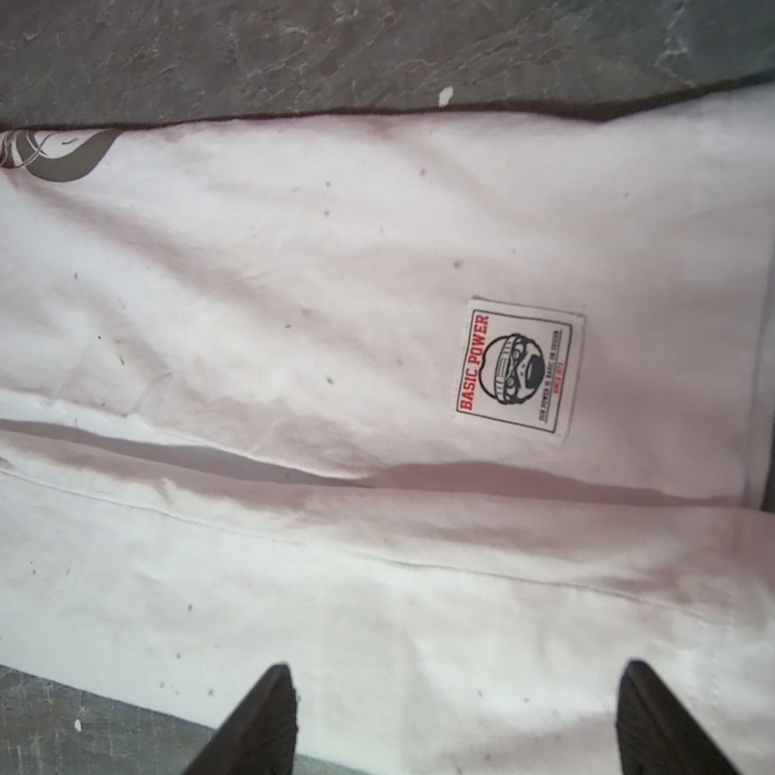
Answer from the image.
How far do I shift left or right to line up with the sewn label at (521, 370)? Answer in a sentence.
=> Seen from the wrist camera, the sewn label at (521, 370) is offset from the fingertips by 27 mm right.
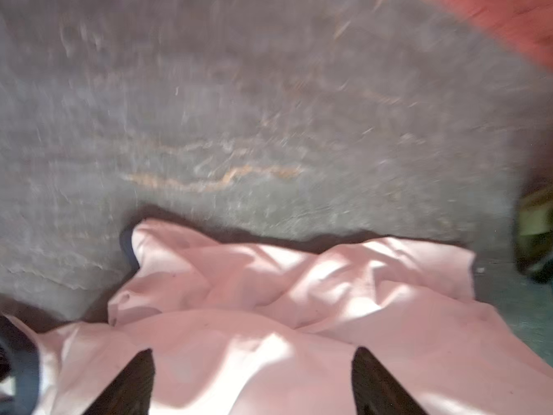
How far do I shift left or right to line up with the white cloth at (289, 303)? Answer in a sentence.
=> Seen from the wrist camera, the white cloth at (289, 303) is offset from the fingertips by 37 mm right.
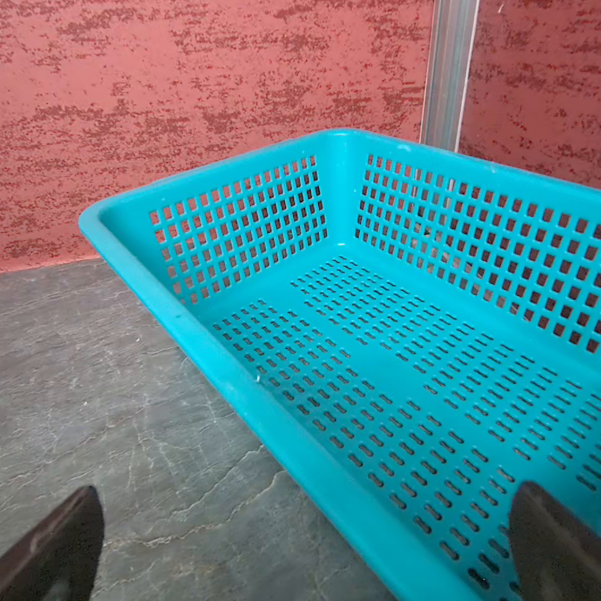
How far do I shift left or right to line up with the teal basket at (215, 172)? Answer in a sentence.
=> Seen from the wrist camera, the teal basket at (215, 172) is offset from the fingertips by 63 mm left.
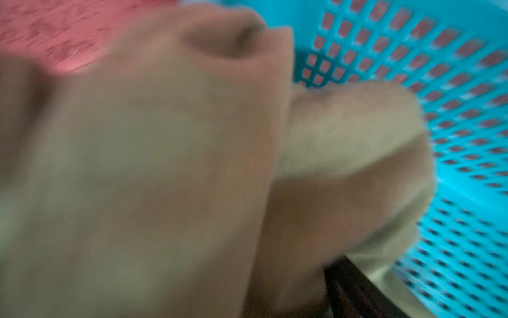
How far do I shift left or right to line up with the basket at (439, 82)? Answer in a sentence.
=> Seen from the wrist camera, the basket at (439, 82) is offset from the fingertips by 106 mm right.
